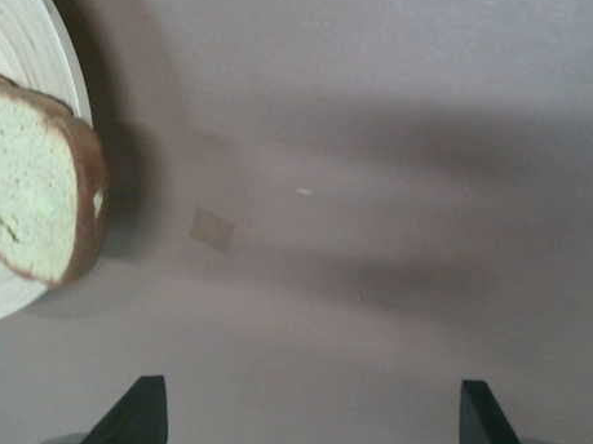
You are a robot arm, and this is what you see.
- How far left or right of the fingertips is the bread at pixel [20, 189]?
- 18.2 cm to the left
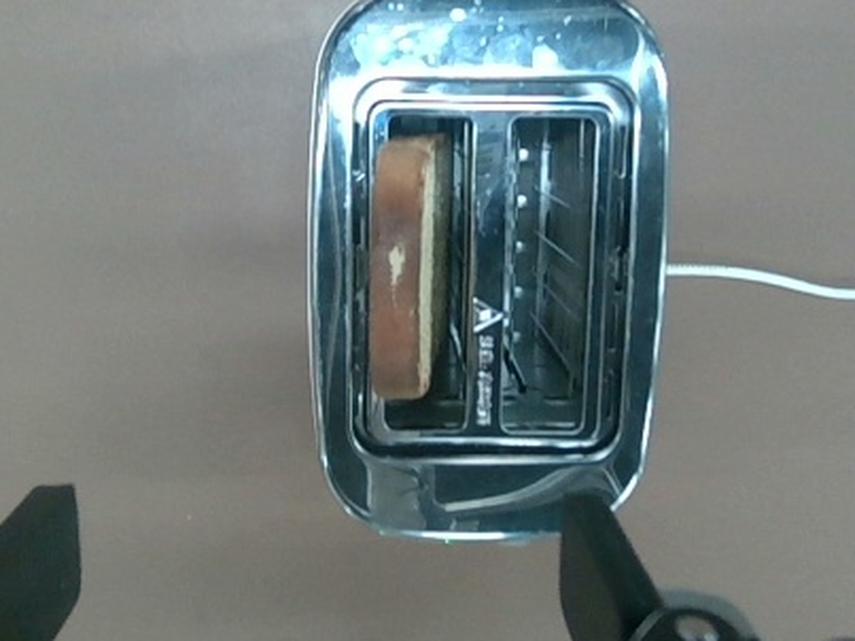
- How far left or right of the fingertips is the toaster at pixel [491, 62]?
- 5.7 cm to the right
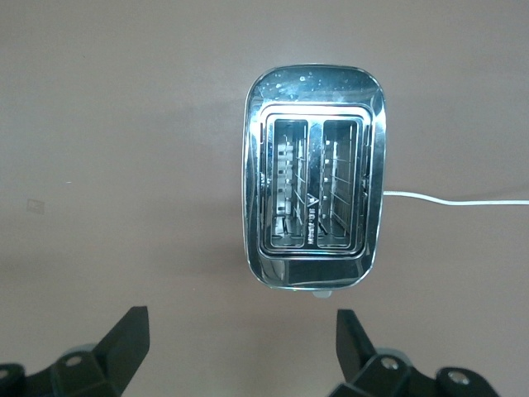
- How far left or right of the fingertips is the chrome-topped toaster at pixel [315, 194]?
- 6.6 cm to the right
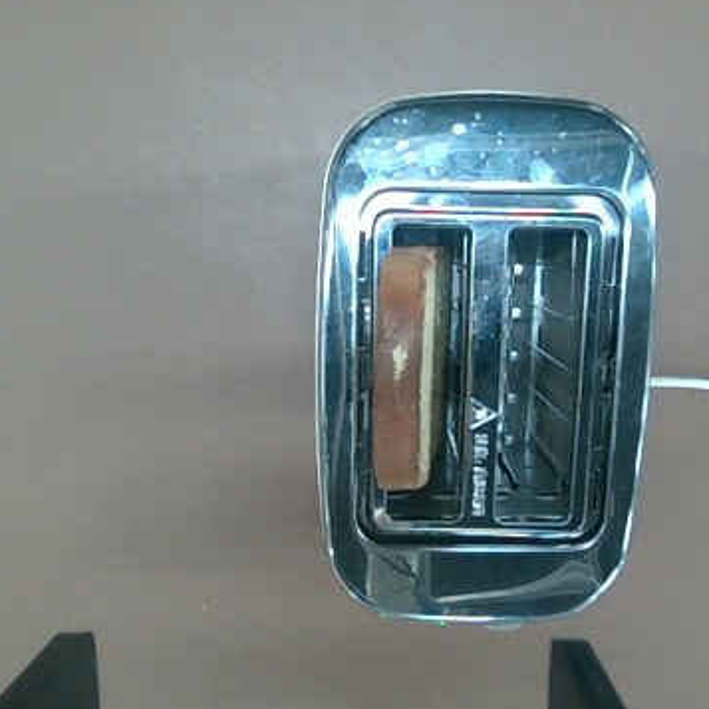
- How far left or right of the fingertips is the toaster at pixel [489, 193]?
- 5.9 cm to the right
